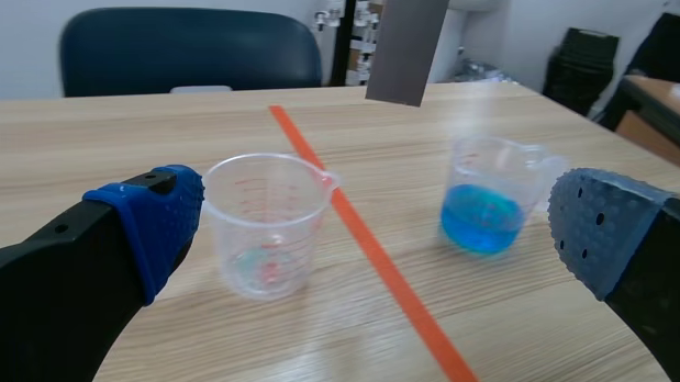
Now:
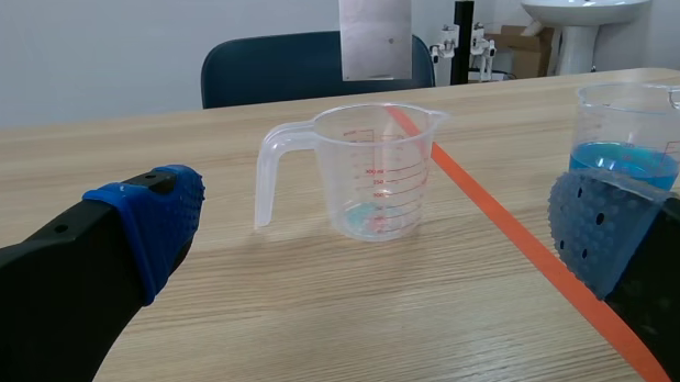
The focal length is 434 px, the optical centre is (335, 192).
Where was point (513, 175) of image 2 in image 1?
[393, 209]
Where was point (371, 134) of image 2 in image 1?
[264, 183]
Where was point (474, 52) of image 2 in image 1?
[357, 23]
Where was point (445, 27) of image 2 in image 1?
out of view
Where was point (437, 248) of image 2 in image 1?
[325, 303]
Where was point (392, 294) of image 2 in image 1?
[284, 363]
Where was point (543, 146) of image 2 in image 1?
[419, 174]
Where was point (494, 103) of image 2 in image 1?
[378, 115]
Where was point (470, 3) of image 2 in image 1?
out of view
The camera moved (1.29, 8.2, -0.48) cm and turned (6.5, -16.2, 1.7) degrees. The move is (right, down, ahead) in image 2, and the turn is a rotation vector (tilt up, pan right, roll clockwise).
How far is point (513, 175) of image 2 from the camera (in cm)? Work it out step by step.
In image 1: (393, 209)
Lens distortion: small
With the camera's turn undone = (393, 209) rotated by (-6.5, 16.2, -1.7) degrees = (529, 259)
Disparity in y = 259 − 175 = 84 px
Pixels from centre = 259 − 192 = 67 px
Depth = (focal length × move down − pixels from centre × move ahead) / disparity = (434 × 8.2 − 67 × (-0.48)) / 84 = (3558.8 − (-32.16)) / 84 = 3590.96 / 84 = 42.7 cm
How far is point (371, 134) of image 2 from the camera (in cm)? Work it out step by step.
In image 1: (264, 183)
Lens distortion: small
With the camera's turn undone = (264, 183) rotated by (-6.5, 16.2, -1.7) degrees = (388, 233)
Disparity in y = 233 − 134 = 99 px
Pixels from centre = 233 − 192 = 41 px
Depth = (focal length × move down − pixels from centre × move ahead) / disparity = (434 × 8.2 − 41 × (-0.48)) / 99 = (3558.8 − (-19.68)) / 99 = 3578.48 / 99 = 36.1 cm
